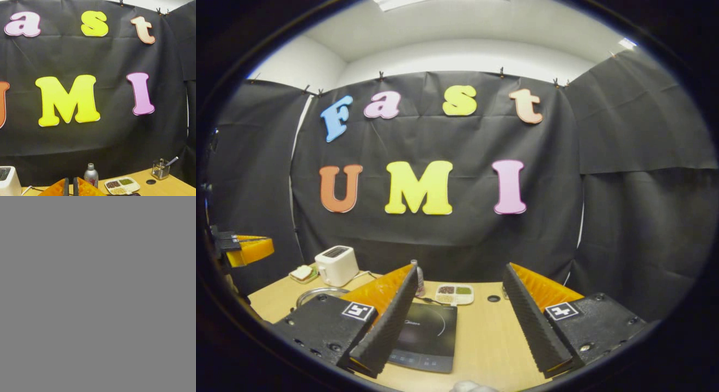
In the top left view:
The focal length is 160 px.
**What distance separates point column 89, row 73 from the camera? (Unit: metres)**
Around 0.792 metres.

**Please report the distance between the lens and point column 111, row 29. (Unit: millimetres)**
Approximately 846 millimetres.

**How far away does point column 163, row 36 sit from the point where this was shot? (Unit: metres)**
Roughly 0.943 metres from the viewpoint.

